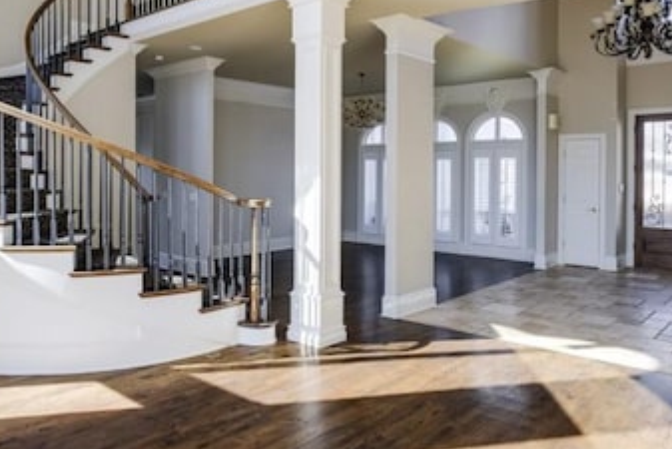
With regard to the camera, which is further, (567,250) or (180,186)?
(567,250)

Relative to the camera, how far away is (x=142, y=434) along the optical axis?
324 centimetres

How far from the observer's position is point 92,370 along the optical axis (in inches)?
162

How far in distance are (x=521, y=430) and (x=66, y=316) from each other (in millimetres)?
2976

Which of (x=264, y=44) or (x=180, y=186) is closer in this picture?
(x=264, y=44)

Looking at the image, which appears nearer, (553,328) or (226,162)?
(553,328)

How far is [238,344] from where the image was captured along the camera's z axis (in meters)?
4.98

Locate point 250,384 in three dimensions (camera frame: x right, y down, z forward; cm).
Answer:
(-60, 106, 409)

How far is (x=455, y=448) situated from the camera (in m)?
3.31

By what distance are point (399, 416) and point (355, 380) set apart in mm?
628

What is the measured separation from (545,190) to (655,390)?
5808 millimetres

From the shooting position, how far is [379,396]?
3987 mm

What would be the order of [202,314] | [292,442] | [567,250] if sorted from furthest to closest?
[567,250]
[202,314]
[292,442]

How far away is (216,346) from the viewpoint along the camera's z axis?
4.80 metres

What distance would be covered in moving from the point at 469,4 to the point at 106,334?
4134mm

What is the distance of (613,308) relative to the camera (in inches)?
274

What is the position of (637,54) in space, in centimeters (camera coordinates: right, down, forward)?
(357, -207, 756)

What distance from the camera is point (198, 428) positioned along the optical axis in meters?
3.36

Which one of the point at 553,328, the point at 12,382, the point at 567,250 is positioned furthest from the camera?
the point at 567,250

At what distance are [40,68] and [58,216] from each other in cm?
273

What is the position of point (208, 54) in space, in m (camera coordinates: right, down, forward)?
(-1.68, -2.21, 7.53)

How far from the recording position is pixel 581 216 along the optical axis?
32.4ft

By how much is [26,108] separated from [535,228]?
7.91m
